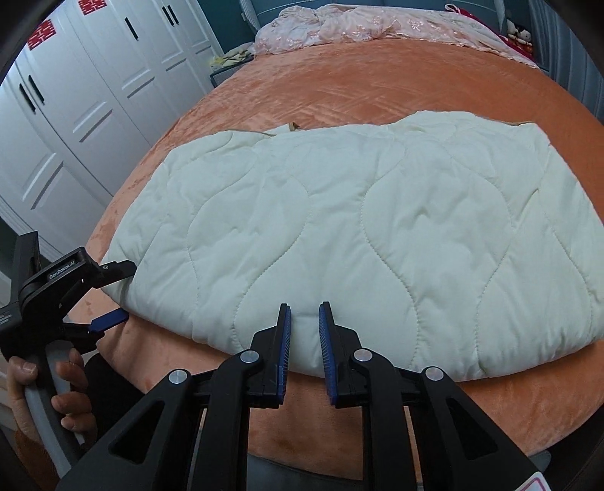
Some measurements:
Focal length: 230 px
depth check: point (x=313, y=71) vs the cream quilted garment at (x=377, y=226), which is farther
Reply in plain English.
I'd go with point (x=313, y=71).
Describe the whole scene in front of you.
A white quilted piece of fabric lies folded on a bed with an orange plush cover, in front of my two black jaws with blue tips. At the left, a person's hand holds another black gripper by the edge of the fabric. White cabinets with black handles and red decorations stand to the left, and a pink and white bundle of fabric lies at the far end of the bed.
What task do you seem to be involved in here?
Folding or arranging quilted fabric on a bed
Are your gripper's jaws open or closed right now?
Slightly open
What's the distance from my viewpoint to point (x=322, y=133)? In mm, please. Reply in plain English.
About 216 millimeters from the camera.
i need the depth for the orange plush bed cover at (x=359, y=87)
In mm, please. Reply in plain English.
The depth is 393 millimeters.
